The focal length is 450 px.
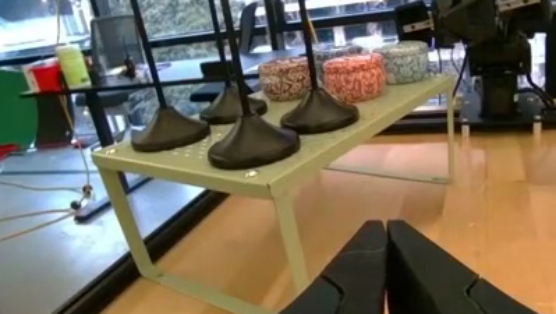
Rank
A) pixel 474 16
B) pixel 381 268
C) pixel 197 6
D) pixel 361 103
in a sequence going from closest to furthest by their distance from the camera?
pixel 381 268 < pixel 361 103 < pixel 474 16 < pixel 197 6

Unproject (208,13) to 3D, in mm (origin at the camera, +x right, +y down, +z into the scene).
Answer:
(-576, -1220, 3952)

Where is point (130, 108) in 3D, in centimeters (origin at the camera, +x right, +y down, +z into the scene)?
(-129.3, -43.4, 422.7)

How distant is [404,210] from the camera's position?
506mm

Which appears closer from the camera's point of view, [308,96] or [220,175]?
[220,175]

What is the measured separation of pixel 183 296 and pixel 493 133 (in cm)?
52.9

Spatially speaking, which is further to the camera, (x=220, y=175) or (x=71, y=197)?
(x=71, y=197)

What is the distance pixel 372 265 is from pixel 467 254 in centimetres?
37.1

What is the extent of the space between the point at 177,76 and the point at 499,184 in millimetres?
2036

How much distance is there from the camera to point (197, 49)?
4104 millimetres

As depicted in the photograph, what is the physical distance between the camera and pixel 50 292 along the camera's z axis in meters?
2.203

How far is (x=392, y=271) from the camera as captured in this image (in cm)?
8.6

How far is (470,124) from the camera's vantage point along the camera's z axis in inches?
27.42

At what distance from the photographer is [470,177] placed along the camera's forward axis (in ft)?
1.810

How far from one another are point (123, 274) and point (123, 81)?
221.1 cm

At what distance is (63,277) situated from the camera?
2.306 m

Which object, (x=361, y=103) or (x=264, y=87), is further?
(x=264, y=87)

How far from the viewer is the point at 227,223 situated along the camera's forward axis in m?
0.561

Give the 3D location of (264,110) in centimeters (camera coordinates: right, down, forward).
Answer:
(-1.3, -4.7, 46.9)

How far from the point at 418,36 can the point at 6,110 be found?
4775 mm

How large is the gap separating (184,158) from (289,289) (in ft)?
0.494

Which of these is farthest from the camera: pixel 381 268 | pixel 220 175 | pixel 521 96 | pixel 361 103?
pixel 521 96

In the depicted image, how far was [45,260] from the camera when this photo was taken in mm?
2521
